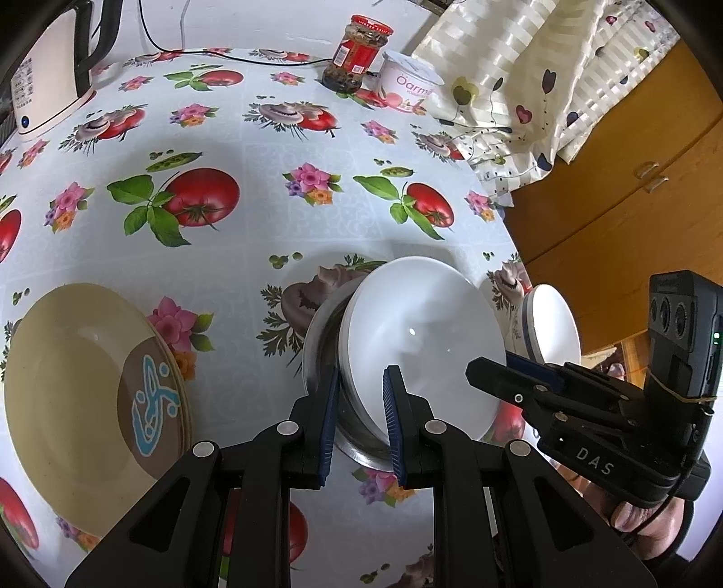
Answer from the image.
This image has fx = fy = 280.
Of the point at (548, 404) and the flowered tablecloth at (253, 204), which lies nearer to the camera?
(A) the point at (548, 404)
(B) the flowered tablecloth at (253, 204)
A
what is distance of the yoghurt tub at (409, 84) to the camera
(A) 33.9 cm
(B) 84.5 cm
(C) 133.5 cm
(D) 53.6 cm
A
What's nearer the camera in this picture, the steel bowl at (316, 335) or the point at (339, 72)?
(A) the steel bowl at (316, 335)
(B) the point at (339, 72)
A
Is the point at (122, 348) further away from the camera than the white bowl at (425, 335)?
(A) Yes
(B) No
B
quick q: the point at (522, 353) farther from cam than the point at (288, 365)?
(A) Yes
(B) No
A
Tell me which of the point at (572, 407) and the point at (145, 173) is more distant from the lens.
(A) the point at (145, 173)
(B) the point at (572, 407)
A
